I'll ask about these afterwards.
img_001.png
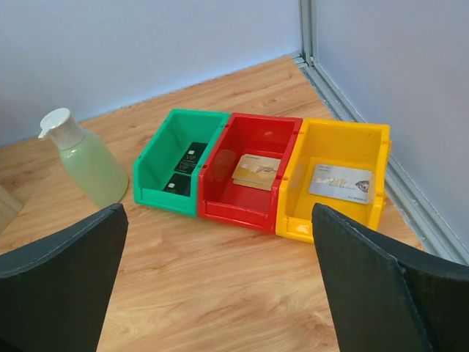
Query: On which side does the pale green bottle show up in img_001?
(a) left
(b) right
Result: (a)
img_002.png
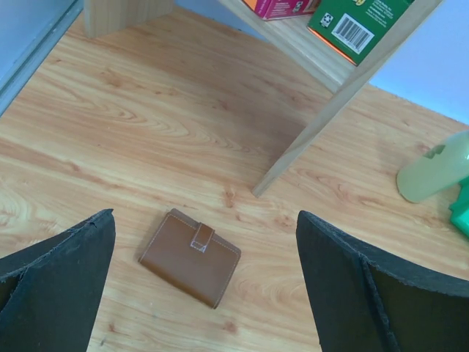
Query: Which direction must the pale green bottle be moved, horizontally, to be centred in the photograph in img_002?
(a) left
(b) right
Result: (a)
